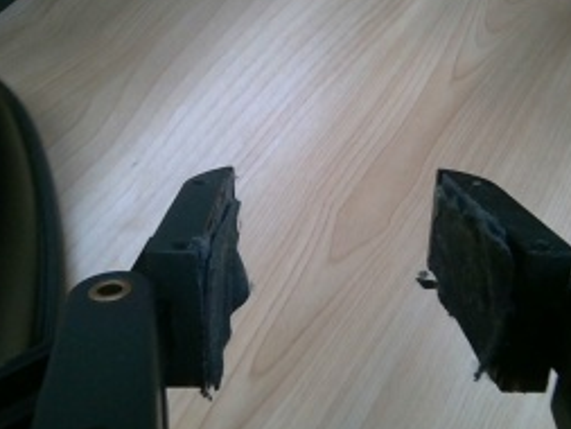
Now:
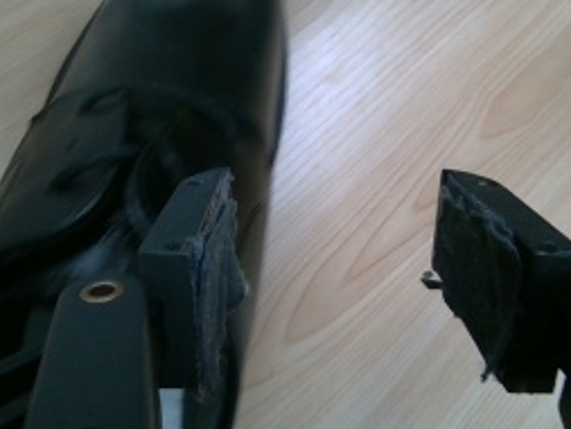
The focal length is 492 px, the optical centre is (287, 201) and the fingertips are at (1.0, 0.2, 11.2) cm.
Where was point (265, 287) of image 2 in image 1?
out of view
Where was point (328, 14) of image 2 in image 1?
[124, 140]
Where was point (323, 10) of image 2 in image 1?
[117, 136]
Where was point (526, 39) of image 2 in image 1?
[372, 125]
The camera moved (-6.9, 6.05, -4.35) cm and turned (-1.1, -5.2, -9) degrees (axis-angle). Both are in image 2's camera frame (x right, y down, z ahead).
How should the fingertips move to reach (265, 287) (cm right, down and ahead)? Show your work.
Match in image 1: out of view, so can't triangulate
Depth ≈ 21.7 cm
Right of the camera = (x - centre x) × depth / focal length = (265 - 287) × 21.7 / 492 = -1.0 cm
Down from the camera = (y - centre y) × depth / focal length = (287 - 201) × 21.7 / 492 = 3.8 cm
Offset = (right, down, depth) - fingertips = (-1.0, 3.8, 21.7) - (1.0, 0.2, 11.2) = (-2.0, 3.6, 10.5) cm
Would the fingertips close on that exact spot? no
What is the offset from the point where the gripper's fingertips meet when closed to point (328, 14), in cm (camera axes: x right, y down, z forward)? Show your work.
Match in image 1: (124, 140)
Lens distortion: small
Corrected for the turn = (124, 140) rotated by (1.1, 5.2, 9) degrees = (184, 111)
Parallax in x = 184 - 328 = -144 px
Pixels from centre = 184 - 287 = -103 px
Depth = (focal length × move right - pixels from centre × move ahead) / parallax = (492 × (-6.9) - (-103) × (-4.35)) / (-144) = (-3394.8 - 448.05) / (-144) = -3842.85 / (-144) = 26.7 cm
Right of the camera = (x - centre x) × depth / focal length = (328 - 287) × 26.7 / 492 = 2.2 cm
Down from the camera = (y - centre y) × depth / focal length = (14 - 201) × 26.7 / 492 = -10.1 cm
Offset = (right, down, depth) - fingertips = (2.2, -10.1, 26.7) - (1.0, 0.2, 11.2) = (1.2, -10.3, 15.5) cm
Would the fingertips close on that exact spot? no
